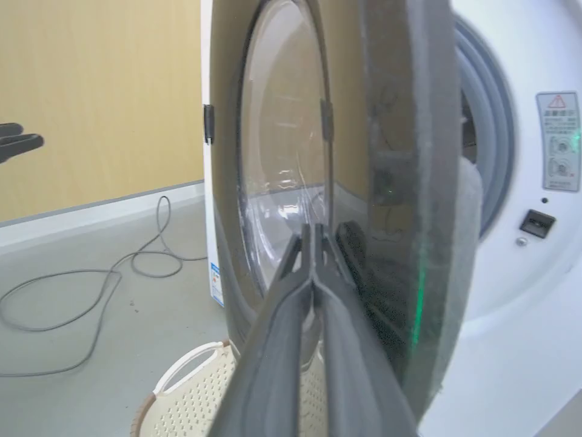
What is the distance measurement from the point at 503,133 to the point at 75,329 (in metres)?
0.858

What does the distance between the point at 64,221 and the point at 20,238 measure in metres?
0.121

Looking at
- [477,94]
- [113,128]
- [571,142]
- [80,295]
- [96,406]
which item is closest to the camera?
[571,142]

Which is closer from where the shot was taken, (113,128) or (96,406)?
(96,406)

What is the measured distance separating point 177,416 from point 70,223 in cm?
80.7

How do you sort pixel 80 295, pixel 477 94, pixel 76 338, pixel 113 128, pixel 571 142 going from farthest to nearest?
pixel 113 128, pixel 80 295, pixel 76 338, pixel 477 94, pixel 571 142

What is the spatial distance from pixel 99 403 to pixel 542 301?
69.5cm

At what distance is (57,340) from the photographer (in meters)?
0.649

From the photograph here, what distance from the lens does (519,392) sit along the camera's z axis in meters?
0.300

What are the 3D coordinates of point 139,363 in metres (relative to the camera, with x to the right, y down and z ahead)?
(-0.308, 0.296, 0.620)

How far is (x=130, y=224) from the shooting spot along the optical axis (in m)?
1.066

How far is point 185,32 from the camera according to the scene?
0.967 meters

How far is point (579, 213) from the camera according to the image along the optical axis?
0.754ft

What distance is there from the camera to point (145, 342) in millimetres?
667

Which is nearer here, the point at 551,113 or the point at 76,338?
the point at 551,113

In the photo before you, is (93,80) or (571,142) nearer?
(571,142)

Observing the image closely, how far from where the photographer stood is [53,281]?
0.797 metres

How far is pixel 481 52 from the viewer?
9.80 inches

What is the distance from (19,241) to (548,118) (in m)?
1.236

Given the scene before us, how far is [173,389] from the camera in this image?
439mm

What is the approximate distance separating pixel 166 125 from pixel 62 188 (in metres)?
0.377

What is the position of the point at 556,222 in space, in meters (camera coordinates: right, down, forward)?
(0.234, 0.004, 0.247)

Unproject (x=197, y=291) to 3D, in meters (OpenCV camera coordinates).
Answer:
(-0.249, 0.195, 0.810)
